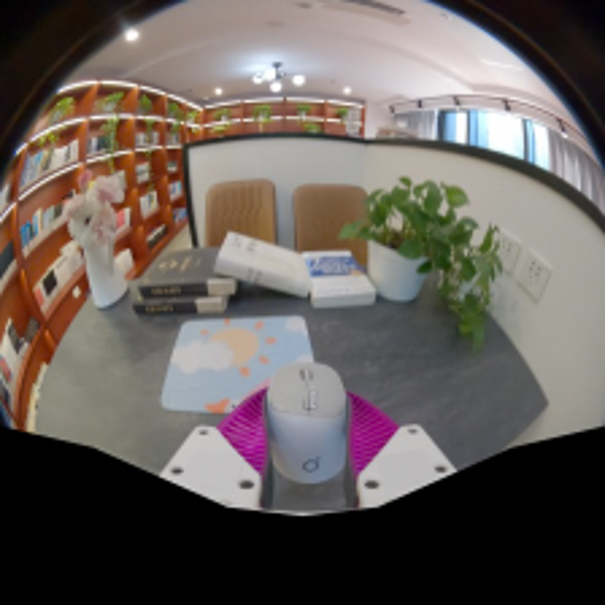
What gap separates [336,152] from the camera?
1.232 metres

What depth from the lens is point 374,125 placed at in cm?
348.9

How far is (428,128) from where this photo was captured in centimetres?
257.7

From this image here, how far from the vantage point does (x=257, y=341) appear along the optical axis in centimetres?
41.4

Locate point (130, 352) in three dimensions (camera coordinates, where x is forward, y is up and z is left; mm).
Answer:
(367, -101, 341)

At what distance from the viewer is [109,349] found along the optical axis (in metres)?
0.364

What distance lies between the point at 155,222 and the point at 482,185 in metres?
3.456

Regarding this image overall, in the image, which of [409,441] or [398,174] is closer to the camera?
[409,441]

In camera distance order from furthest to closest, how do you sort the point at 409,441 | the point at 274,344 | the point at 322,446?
the point at 274,344 > the point at 322,446 > the point at 409,441

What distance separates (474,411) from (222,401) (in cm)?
40.8

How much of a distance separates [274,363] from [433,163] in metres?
0.865

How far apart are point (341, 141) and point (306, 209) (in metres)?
0.612

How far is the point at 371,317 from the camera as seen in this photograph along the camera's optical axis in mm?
481

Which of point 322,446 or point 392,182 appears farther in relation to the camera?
point 392,182

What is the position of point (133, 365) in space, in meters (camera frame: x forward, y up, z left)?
(0.344, -0.120, 0.316)

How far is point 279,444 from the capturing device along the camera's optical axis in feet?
0.393

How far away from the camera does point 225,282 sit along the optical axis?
466mm

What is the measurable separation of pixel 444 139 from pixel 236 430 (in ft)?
13.518

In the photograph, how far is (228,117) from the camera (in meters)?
3.307

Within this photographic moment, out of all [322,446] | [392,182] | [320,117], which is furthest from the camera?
[320,117]

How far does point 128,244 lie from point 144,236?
0.230 meters

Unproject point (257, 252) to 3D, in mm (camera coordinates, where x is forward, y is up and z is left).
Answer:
(531, 113, 104)

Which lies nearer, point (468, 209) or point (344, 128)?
point (468, 209)
